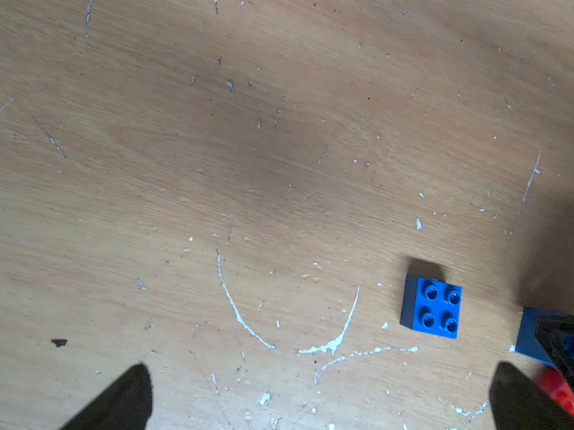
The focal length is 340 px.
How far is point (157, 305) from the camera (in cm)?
21.5
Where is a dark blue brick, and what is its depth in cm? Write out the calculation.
Position in the image: (433, 299)
Edges: (403, 303), (459, 311)
Apparent size = √((459 − 403)² + (311 − 303)²) = 57 px
Physical size ≈ 3.7 cm
Depth = focal length × physical size / apparent size = 340 × 3.7 / 57 = 22.1 cm
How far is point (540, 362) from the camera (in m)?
0.257
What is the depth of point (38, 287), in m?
0.205
